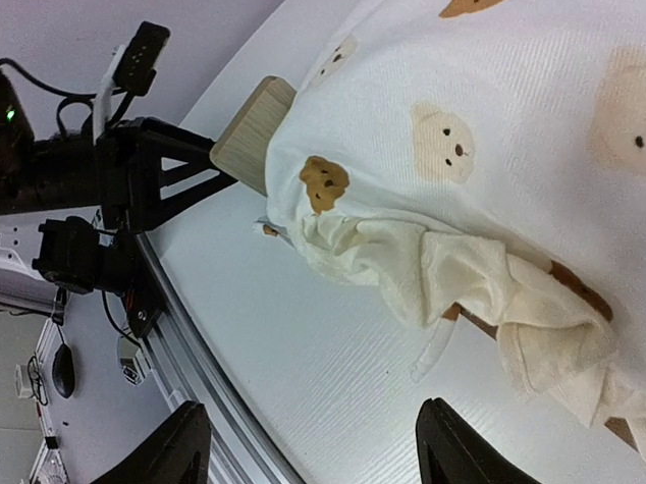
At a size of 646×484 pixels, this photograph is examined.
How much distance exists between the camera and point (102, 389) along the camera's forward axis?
0.449m

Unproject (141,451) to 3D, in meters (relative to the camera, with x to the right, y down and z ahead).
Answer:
(-0.042, 0.048, 0.063)

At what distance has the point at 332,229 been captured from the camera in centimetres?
19.2

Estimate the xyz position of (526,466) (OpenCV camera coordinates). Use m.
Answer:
(0.154, 0.169, 0.196)

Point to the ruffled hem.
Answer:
(455, 282)

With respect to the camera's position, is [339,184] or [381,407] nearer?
[339,184]

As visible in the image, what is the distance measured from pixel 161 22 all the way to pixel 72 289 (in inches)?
16.66

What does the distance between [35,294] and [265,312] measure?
55.4 centimetres

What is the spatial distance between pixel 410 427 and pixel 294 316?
149 millimetres

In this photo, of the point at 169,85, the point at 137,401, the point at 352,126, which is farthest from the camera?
the point at 169,85

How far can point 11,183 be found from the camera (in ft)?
0.591

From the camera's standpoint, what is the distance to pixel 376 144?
152 mm

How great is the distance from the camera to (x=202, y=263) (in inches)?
16.41

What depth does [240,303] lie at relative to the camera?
0.370 meters

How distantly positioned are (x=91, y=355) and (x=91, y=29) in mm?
526

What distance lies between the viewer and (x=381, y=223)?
172mm

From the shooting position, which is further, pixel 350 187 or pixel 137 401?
pixel 137 401

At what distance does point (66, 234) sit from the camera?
0.350m
